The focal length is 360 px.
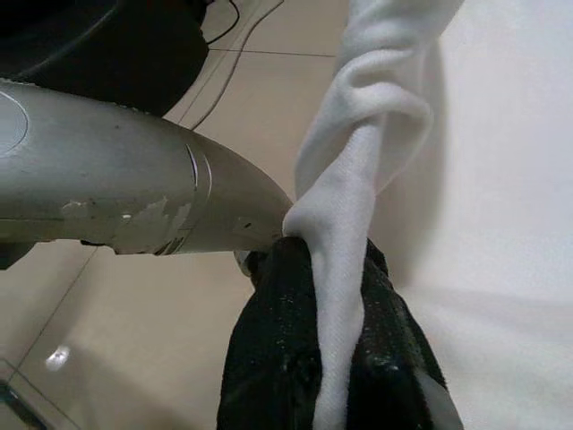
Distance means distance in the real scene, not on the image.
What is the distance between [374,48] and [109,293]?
94.4cm

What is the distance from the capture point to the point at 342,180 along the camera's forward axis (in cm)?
6.8

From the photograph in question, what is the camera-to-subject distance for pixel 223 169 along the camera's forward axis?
0.898 ft

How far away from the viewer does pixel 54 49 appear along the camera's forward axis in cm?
88.0

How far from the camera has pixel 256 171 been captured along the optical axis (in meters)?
0.321

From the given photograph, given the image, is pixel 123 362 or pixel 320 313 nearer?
pixel 320 313

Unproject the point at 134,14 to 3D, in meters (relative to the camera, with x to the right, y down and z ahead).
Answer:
(-0.385, -0.504, 0.918)

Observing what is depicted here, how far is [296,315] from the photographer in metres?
0.060

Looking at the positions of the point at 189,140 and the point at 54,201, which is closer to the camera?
the point at 54,201

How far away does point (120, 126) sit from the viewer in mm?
216

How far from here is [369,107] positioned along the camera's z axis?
7.4 centimetres

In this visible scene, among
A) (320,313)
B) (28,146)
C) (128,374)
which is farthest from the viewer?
(128,374)

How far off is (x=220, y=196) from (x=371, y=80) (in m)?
0.201

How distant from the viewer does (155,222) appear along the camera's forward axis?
23.6cm

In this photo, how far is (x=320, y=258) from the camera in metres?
0.068

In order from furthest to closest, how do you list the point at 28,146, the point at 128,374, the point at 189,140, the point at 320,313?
the point at 128,374
the point at 189,140
the point at 28,146
the point at 320,313

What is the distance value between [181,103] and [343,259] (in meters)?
1.133

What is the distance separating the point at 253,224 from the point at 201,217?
61 millimetres

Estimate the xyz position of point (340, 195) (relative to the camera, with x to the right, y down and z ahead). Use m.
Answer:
(0.010, -0.003, 0.068)

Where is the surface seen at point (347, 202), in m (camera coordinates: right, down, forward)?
(0.011, -0.002, 0.067)

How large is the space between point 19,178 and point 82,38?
895 millimetres

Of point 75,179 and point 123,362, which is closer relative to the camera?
point 75,179

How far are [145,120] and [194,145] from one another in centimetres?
3.7
